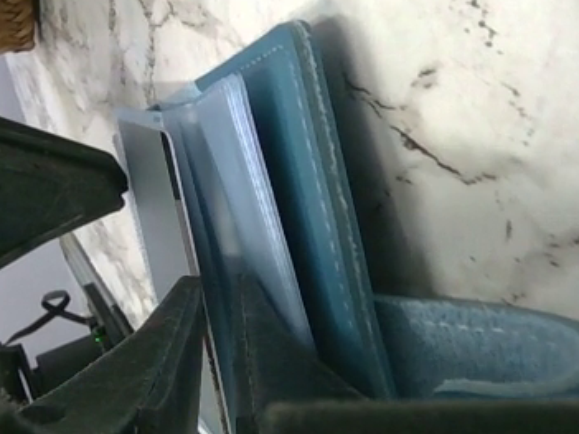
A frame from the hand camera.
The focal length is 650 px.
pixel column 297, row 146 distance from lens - 0.100 m
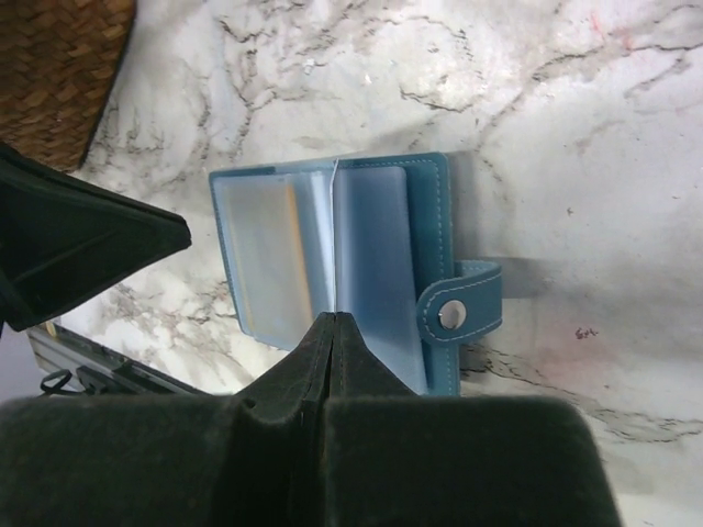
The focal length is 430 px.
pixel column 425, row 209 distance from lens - 0.156 m
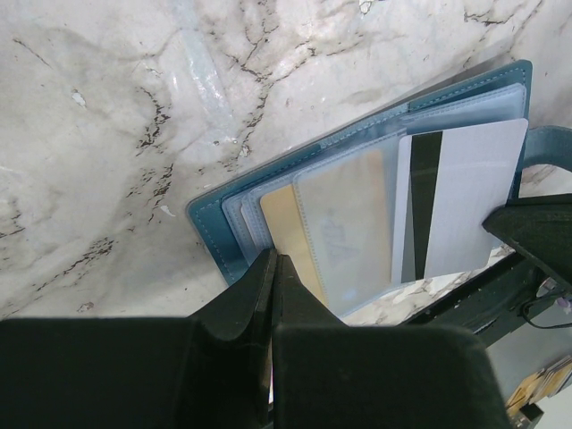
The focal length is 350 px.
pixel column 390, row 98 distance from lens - 0.147 m
